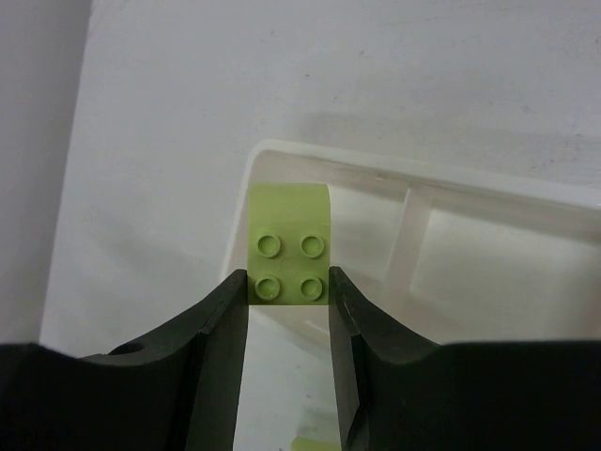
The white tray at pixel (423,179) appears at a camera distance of 154 mm.
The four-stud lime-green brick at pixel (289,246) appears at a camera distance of 138 mm.
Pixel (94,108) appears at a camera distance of 491 mm.
